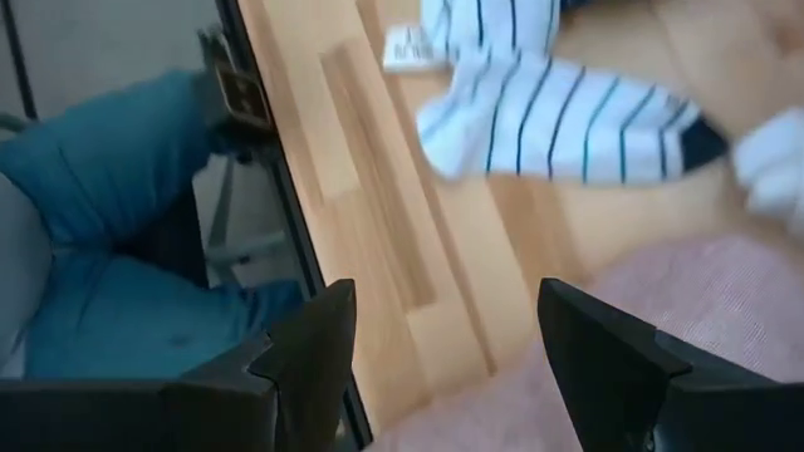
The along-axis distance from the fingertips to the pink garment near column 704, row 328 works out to 10.2 cm.
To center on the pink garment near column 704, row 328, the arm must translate right.
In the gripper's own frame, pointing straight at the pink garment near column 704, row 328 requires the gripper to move down.
